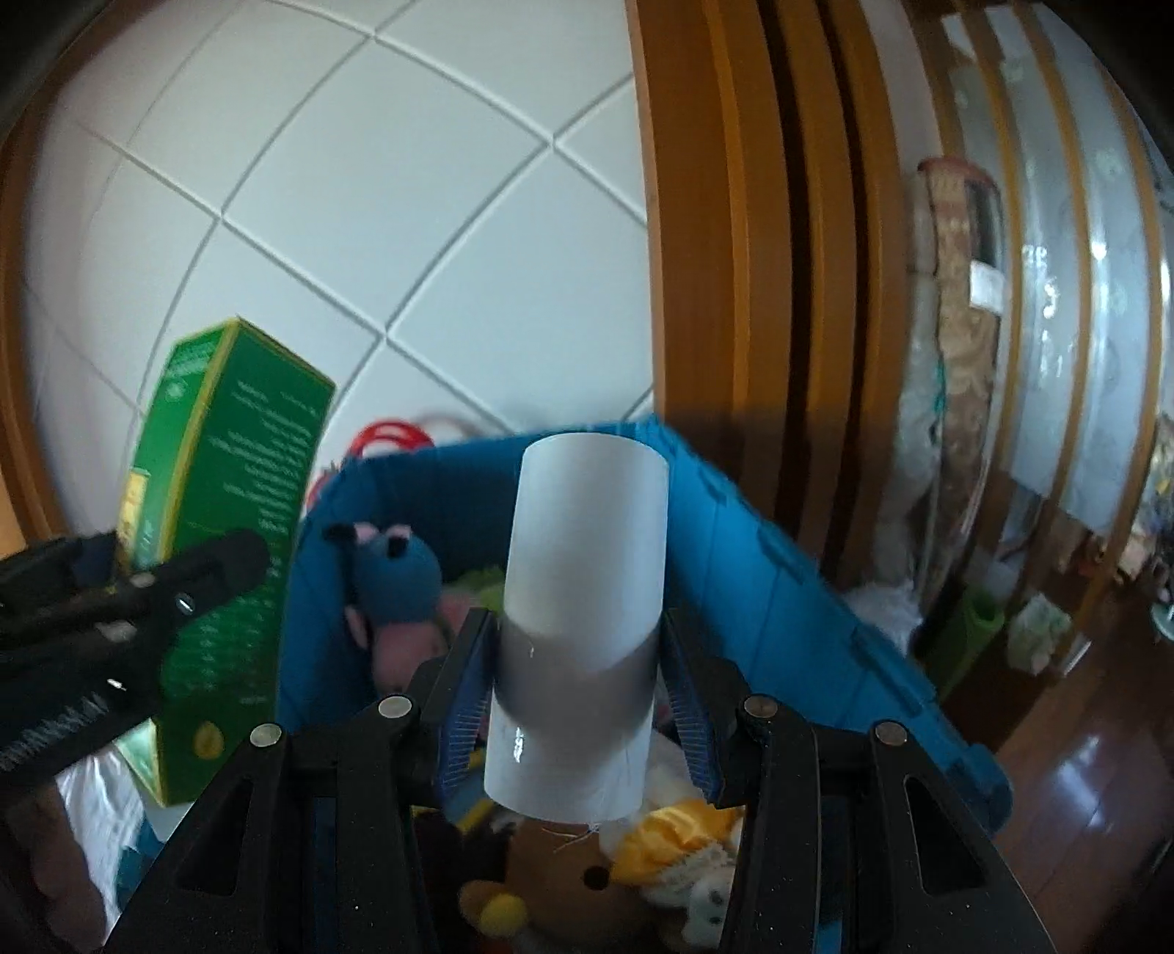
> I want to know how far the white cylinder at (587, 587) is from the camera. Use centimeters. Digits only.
10.2
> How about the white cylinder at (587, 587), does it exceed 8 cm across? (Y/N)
N.
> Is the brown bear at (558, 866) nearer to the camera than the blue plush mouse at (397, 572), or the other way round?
brown bear
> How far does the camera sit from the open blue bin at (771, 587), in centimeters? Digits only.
30.6
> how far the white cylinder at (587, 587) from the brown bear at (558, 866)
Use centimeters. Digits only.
23.4
